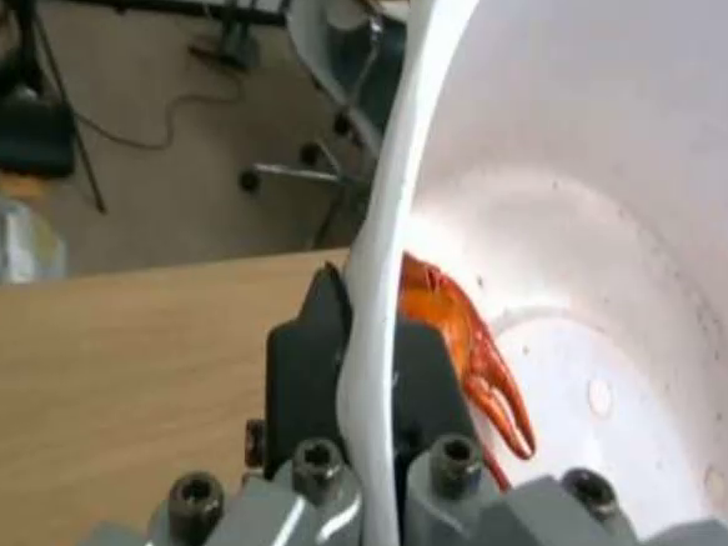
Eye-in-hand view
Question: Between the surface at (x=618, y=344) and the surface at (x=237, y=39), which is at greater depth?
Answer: The surface at (x=237, y=39)

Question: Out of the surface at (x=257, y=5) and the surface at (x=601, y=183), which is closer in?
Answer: The surface at (x=601, y=183)

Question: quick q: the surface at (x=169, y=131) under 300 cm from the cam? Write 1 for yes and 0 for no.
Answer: 1

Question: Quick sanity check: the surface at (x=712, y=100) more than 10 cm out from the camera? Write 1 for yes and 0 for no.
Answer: 1

